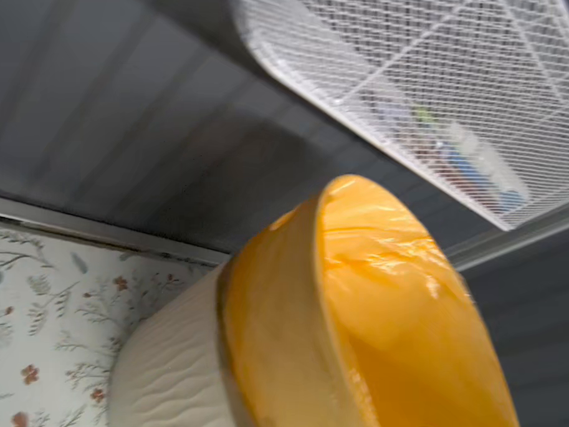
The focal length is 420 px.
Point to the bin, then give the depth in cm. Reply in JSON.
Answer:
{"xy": [178, 426], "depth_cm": 33.0}

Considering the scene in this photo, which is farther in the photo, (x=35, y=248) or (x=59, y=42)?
(x=35, y=248)

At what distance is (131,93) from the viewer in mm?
366

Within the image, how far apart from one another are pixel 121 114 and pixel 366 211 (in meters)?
0.251

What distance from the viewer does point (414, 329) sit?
1.526 feet

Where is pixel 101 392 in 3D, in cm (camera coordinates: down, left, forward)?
(17.8, 19.5, 41.5)

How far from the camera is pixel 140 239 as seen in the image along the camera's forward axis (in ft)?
1.823

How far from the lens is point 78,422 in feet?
1.256

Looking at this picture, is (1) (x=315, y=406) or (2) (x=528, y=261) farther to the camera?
(2) (x=528, y=261)

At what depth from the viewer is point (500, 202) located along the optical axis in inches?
17.64

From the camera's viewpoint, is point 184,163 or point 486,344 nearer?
point 486,344

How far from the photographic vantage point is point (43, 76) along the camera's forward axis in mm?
324

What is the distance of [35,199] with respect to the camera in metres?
0.461

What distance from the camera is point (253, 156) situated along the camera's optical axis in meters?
0.495

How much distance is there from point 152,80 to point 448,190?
261 millimetres

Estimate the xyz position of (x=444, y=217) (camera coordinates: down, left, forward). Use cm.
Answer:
(0.7, -25.5, 77.1)

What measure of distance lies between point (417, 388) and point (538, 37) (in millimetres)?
321

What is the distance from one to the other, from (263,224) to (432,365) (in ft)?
0.956
